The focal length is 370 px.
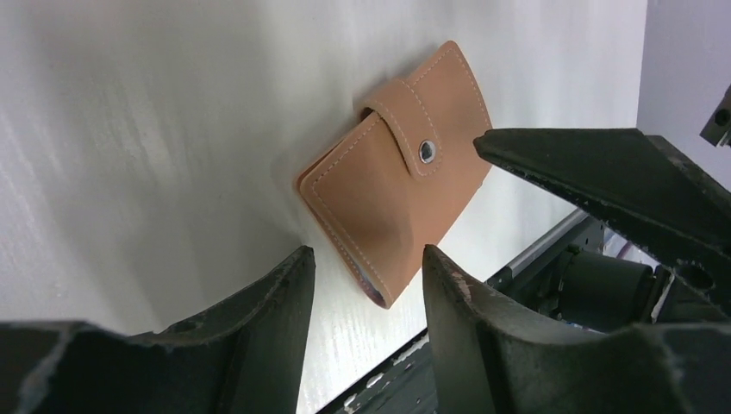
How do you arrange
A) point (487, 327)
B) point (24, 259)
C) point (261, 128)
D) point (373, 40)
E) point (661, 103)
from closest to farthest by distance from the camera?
point (487, 327) → point (24, 259) → point (261, 128) → point (373, 40) → point (661, 103)

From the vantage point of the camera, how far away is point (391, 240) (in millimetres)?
156

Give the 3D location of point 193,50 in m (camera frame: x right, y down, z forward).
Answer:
(-0.054, -0.048, 0.112)

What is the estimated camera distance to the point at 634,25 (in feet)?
1.273

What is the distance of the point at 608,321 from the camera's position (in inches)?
11.07

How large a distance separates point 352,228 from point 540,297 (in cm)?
22.4

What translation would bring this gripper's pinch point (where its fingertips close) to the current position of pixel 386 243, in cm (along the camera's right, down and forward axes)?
(0.8, -0.4, 0.6)

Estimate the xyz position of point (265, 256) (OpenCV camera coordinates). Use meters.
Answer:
(-0.039, 0.018, 0.139)

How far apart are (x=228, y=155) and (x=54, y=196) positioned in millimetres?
47

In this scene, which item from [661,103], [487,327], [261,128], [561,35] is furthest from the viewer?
[661,103]

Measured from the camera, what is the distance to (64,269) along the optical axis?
0.099 m

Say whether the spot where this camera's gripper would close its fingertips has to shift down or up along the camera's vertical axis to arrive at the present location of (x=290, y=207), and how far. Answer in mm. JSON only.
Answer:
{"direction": "up", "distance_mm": 19}

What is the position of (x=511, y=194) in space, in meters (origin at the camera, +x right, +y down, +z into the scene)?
(0.098, -0.010, 0.261)

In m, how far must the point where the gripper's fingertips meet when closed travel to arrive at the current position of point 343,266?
0.022

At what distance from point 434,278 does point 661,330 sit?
82 mm

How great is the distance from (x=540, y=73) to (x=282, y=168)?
0.214 m

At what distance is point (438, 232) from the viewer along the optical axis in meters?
0.178

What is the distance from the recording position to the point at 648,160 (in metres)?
0.130

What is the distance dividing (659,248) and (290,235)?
4.95 inches

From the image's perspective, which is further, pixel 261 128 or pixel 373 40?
pixel 373 40

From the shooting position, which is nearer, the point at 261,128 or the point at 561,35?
the point at 261,128

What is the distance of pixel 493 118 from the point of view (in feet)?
0.755

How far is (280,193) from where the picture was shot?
0.140m

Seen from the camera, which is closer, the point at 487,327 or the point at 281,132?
the point at 487,327

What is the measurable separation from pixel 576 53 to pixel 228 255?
12.16 inches

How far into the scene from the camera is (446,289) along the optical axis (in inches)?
3.85

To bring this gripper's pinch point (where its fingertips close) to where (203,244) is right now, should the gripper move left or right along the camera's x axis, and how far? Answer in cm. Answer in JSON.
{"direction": "left", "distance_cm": 5.4}
